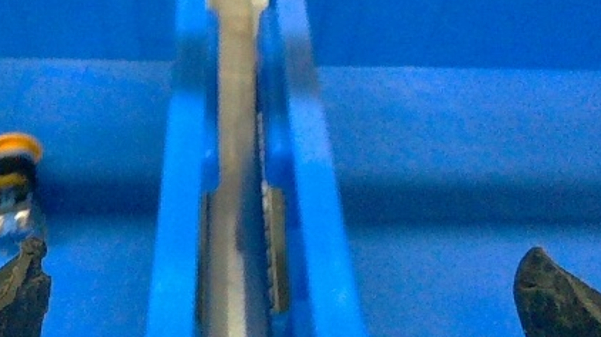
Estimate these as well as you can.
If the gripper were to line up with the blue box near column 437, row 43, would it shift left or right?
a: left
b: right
b
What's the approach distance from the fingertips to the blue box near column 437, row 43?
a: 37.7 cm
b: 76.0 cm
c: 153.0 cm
a
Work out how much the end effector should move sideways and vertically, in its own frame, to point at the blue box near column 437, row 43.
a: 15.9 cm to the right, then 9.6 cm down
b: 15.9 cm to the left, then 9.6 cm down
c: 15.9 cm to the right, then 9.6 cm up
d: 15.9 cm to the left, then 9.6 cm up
a
